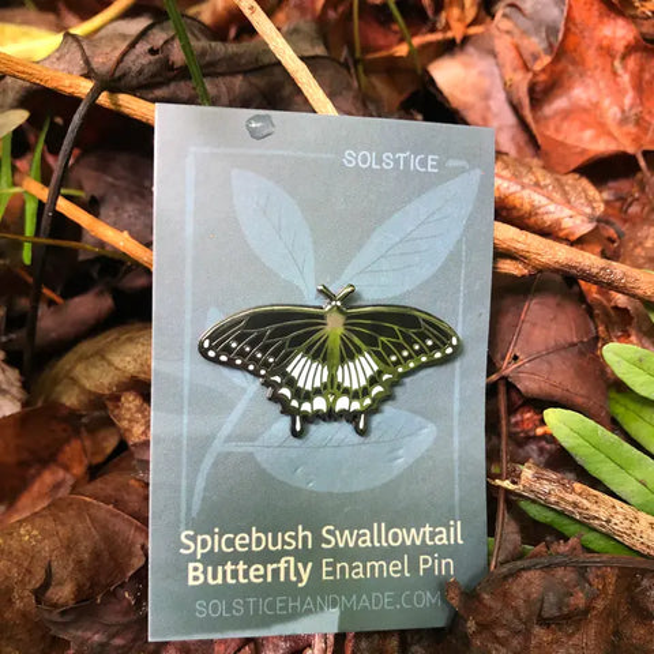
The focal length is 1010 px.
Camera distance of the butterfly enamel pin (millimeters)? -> 150 mm.
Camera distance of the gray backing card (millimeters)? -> 149 mm.
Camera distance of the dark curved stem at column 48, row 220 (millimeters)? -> 160 mm.
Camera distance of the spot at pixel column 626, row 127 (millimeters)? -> 179 mm.
